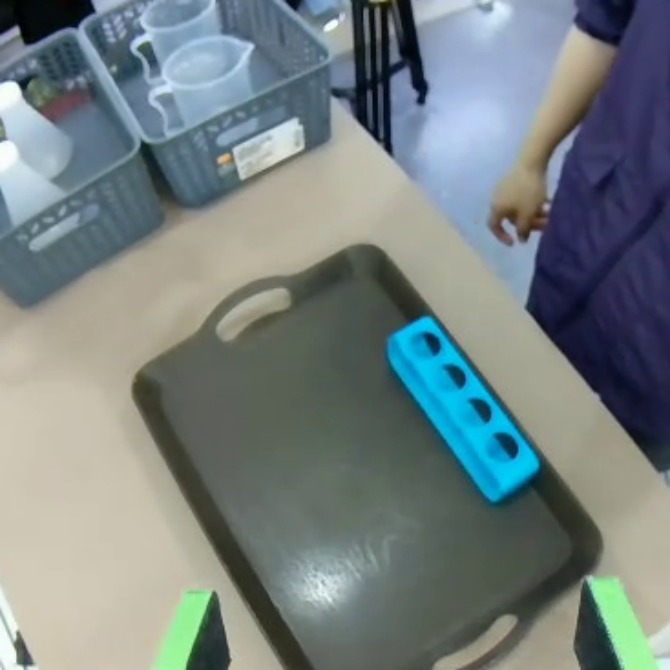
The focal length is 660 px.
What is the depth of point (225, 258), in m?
0.690
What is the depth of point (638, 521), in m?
0.579
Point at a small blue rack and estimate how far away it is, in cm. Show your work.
Position in the image: (440, 380)
Endpoints: (404, 328), (520, 487)
Size in pixels = √((520 - 404)² + (487 - 328)²) = 197 px
Actual size ≈ 17.3 cm
Depth = focal length · actual size / size in pixels = 660 · 17.3 / 197 = 58.0 cm
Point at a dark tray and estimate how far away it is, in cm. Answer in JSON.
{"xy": [373, 563], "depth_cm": 56.8}
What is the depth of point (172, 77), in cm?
66.6
